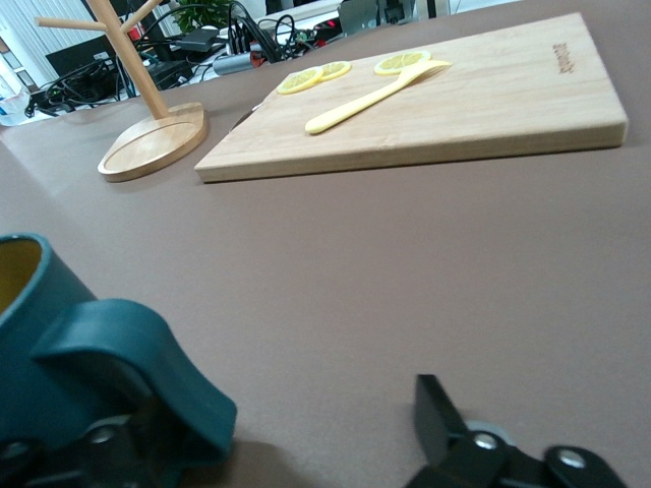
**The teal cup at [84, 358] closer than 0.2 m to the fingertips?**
yep

